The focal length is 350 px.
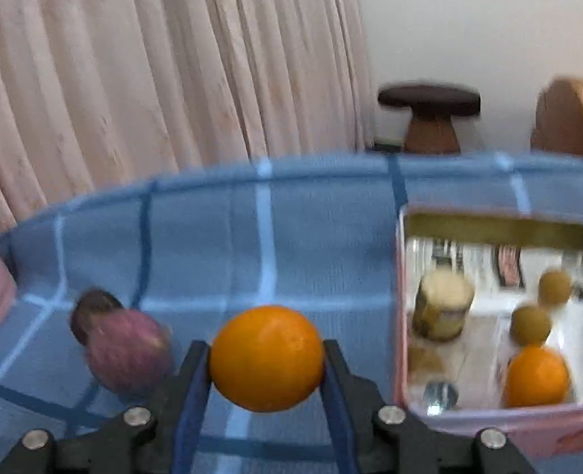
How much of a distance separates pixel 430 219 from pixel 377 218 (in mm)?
41

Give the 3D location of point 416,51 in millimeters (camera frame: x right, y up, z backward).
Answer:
(882, 1280, -2048)

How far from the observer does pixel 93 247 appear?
0.282 metres

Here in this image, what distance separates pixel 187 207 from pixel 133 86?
947 millimetres

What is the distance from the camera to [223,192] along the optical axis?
274 millimetres

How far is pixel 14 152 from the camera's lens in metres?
0.689

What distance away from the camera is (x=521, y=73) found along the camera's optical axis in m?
1.718

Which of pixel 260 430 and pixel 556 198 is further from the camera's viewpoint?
pixel 556 198

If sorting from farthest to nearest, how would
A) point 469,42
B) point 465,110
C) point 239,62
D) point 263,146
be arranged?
point 469,42
point 465,110
point 263,146
point 239,62

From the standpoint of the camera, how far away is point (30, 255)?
0.982 ft

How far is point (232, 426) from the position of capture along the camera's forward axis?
155 mm

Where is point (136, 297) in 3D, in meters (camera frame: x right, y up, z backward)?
(-0.122, -0.047, -0.253)

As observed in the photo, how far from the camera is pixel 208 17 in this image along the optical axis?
106.7 centimetres

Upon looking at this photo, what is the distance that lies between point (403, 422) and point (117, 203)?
11.68 inches

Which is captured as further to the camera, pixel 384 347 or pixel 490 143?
pixel 490 143

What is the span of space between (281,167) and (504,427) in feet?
0.783

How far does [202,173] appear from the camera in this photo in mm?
295

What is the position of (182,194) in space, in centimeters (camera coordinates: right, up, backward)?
(-9.0, 3.6, -28.0)

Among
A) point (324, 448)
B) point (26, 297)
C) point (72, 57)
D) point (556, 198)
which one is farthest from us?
point (72, 57)

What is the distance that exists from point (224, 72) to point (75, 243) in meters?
1.108

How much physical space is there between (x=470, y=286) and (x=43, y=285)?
371 mm

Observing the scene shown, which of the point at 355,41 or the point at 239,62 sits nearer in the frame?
the point at 239,62

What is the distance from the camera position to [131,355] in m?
0.161
